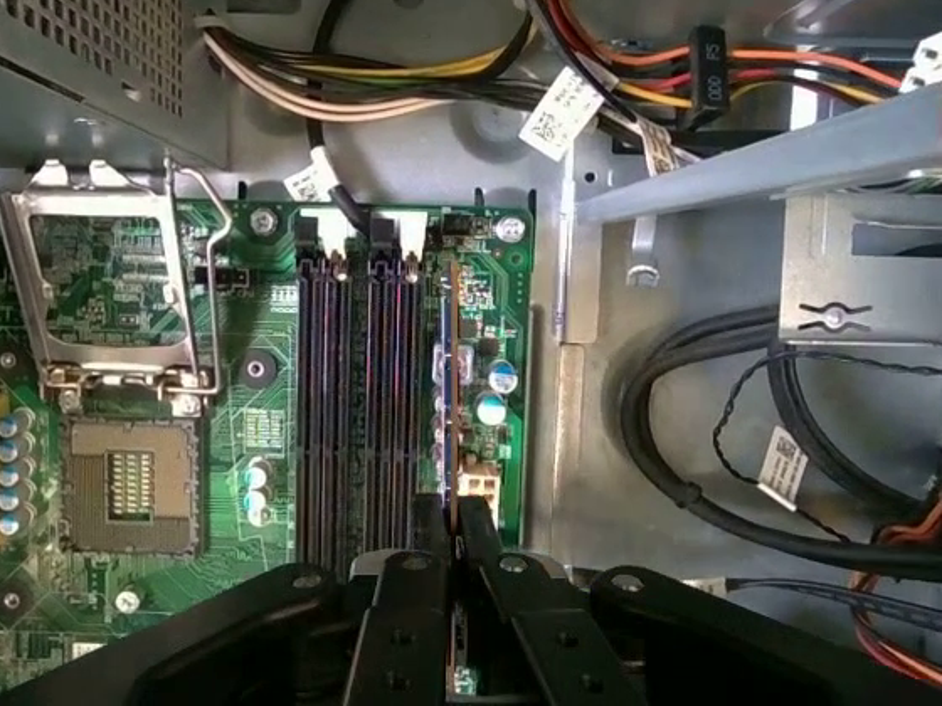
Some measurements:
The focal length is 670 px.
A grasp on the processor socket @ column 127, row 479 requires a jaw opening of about 0.040 metres.
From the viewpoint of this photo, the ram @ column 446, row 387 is 0.191 metres away.
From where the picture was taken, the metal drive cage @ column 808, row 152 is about 0.081 metres away.
